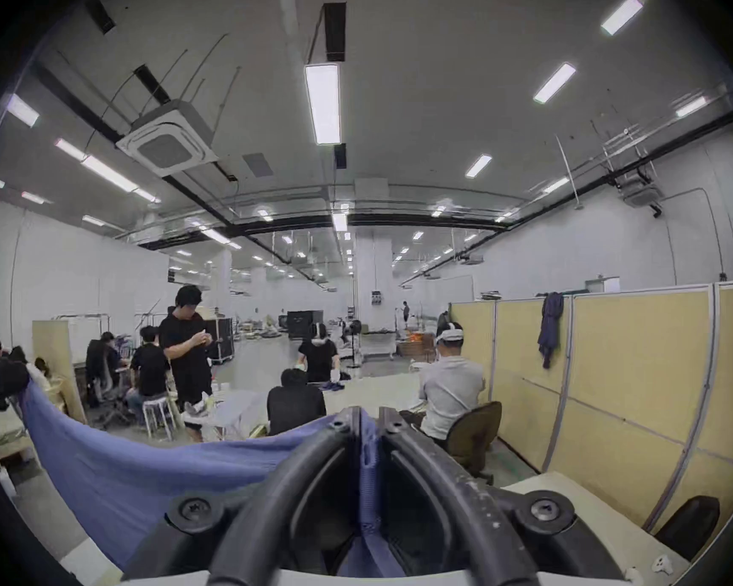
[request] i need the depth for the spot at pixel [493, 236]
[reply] Close to 7.42 m.
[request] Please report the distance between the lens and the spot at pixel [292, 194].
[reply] The camera is 6.03 m from the spot at pixel [292, 194].
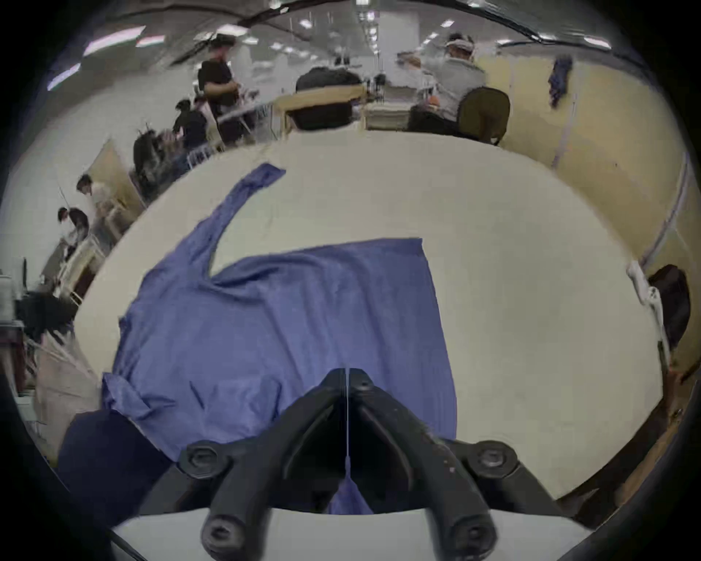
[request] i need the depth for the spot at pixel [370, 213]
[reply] Close to 0.36 m.
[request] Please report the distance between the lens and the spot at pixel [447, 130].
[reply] The camera is 1.08 m from the spot at pixel [447, 130].
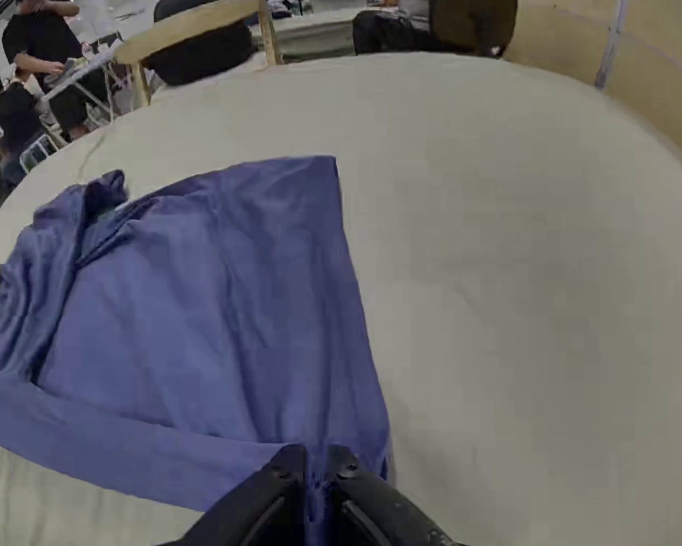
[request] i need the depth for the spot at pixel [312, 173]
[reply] Close to 0.28 m.
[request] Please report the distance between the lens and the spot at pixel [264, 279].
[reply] The camera is 0.21 m from the spot at pixel [264, 279].
